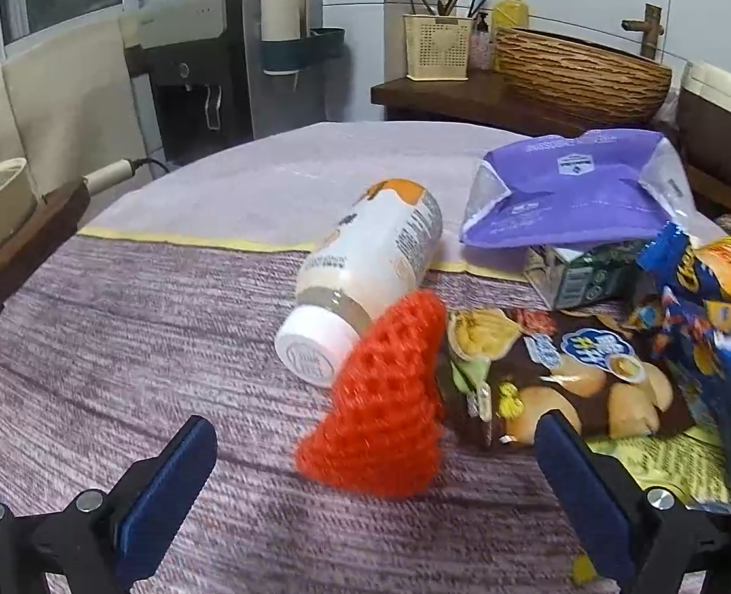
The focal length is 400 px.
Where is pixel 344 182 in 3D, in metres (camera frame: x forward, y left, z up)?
(0.376, 0.020, 0.110)

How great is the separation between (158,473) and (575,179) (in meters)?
0.292

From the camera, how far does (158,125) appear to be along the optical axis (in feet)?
2.746

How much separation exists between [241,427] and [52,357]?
0.532ft

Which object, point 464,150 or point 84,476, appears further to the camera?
point 464,150

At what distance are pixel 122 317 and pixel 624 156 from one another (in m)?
0.367

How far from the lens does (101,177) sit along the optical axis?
544 millimetres

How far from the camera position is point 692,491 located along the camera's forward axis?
122 millimetres

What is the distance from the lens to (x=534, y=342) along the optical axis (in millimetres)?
187

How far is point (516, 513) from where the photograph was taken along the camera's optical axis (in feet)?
0.500

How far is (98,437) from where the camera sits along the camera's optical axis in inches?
6.97

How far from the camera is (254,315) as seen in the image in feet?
0.811

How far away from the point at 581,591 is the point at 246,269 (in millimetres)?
281

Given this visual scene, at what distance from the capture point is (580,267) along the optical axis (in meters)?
0.219

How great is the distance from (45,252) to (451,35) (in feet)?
2.754

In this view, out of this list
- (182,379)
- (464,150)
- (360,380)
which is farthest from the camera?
(464,150)

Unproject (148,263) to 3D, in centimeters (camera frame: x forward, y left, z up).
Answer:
(29.2, 17.5, 2.7)

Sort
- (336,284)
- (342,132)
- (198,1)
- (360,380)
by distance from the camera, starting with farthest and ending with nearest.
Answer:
1. (198,1)
2. (342,132)
3. (336,284)
4. (360,380)

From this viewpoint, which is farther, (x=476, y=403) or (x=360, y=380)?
(x=476, y=403)

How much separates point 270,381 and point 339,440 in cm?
10.3

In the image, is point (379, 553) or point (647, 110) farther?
point (647, 110)

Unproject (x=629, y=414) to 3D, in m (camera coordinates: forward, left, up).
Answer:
(0.141, -0.113, -0.051)

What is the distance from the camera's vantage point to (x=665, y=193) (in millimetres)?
181
